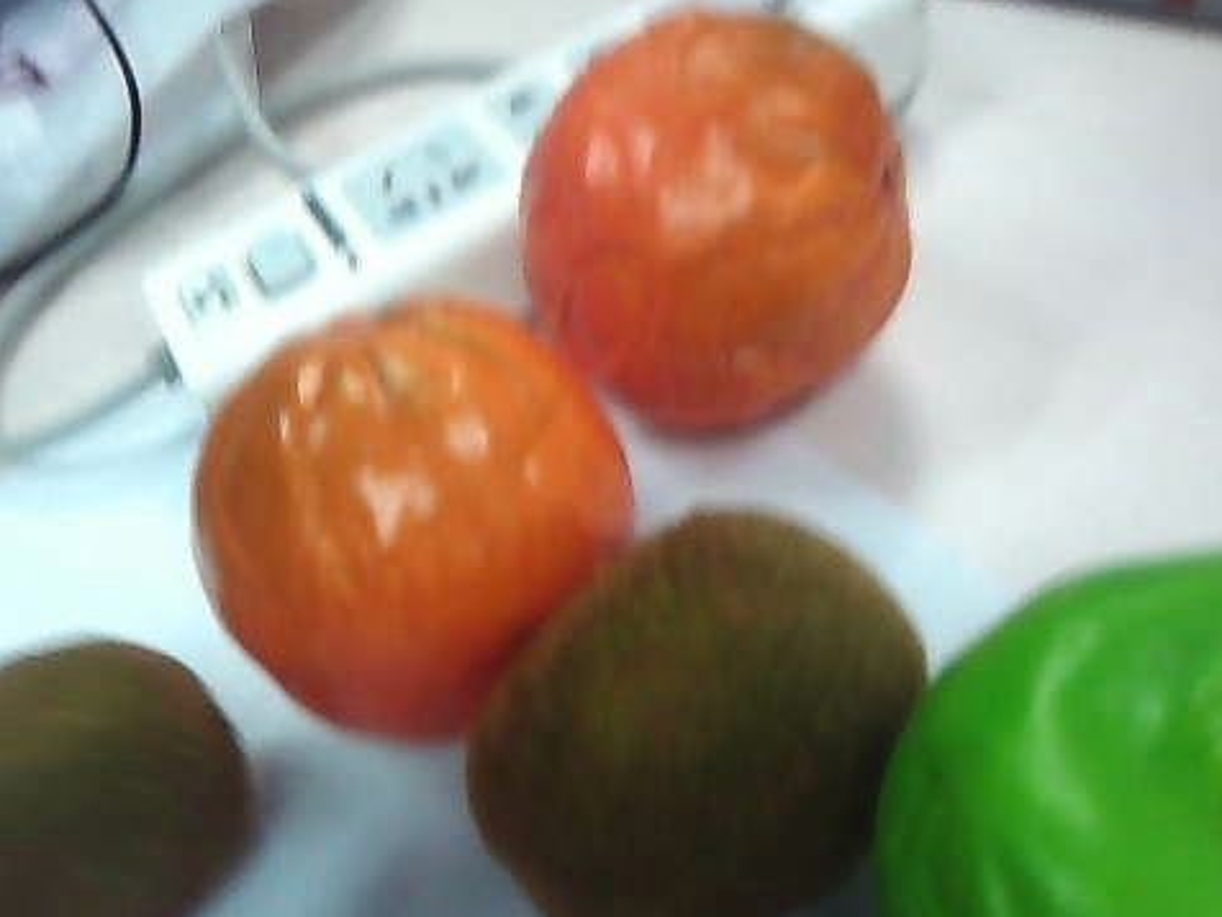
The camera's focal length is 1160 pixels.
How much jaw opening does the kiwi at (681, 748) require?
Maybe 6.7 centimeters.
